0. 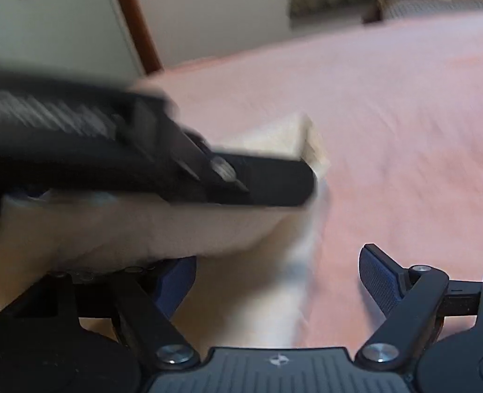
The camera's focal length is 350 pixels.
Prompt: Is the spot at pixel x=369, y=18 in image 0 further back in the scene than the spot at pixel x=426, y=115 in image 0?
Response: Yes.

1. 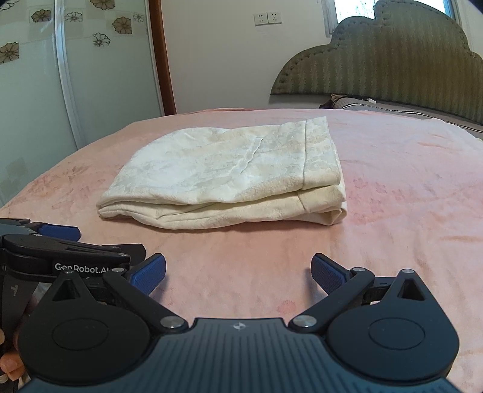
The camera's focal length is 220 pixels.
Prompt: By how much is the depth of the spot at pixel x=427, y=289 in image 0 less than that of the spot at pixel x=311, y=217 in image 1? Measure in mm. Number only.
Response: 109

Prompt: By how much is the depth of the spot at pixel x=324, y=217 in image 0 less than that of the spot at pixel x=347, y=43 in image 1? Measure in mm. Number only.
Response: 782

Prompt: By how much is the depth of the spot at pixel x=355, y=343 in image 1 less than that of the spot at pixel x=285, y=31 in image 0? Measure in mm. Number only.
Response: 1345

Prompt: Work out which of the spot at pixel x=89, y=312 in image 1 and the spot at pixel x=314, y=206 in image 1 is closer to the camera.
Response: spot at pixel x=89, y=312 in image 1

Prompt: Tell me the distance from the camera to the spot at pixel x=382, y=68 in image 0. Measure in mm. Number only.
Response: 387

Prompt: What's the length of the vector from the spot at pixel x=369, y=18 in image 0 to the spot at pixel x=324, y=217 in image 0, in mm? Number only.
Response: 1240

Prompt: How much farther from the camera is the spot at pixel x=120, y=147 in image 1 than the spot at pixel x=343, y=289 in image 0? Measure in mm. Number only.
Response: 314

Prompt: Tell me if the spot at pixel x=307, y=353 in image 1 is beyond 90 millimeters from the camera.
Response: No.

